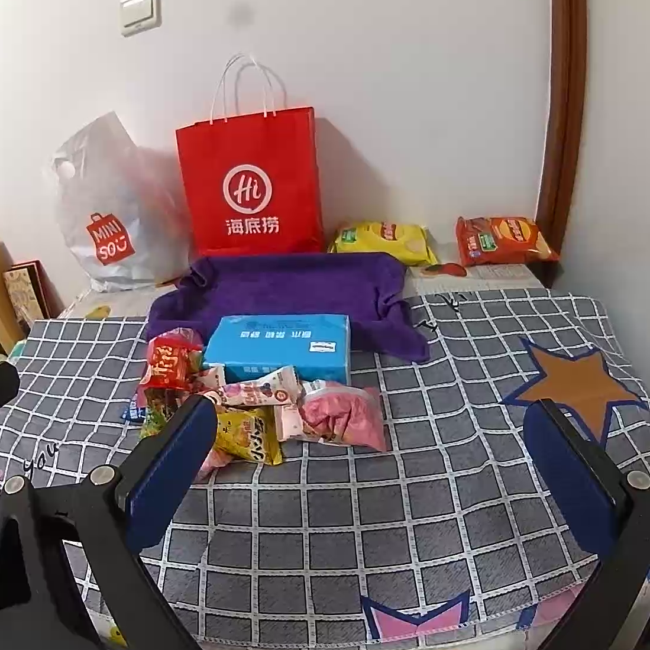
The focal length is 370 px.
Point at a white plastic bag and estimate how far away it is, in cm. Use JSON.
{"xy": [120, 222], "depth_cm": 50.8}
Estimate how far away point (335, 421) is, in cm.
31.3
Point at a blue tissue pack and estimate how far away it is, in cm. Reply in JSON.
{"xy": [252, 345], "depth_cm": 36.5}
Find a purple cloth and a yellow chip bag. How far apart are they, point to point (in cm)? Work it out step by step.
Purple cloth: at (361, 285), depth ≈ 56.4 cm
Yellow chip bag: at (403, 241), depth ≈ 64.2 cm
Difference in the image plane ≈ 11.0 cm
Depth difference = 64.2 - 56.4 = 7.8 cm
Total distance = sqrt(difference in the image plane^2 + depth difference^2) = sqrt(11.0^2 + 7.8^2) = 13.5 cm
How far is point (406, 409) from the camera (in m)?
0.363
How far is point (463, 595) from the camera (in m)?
0.195
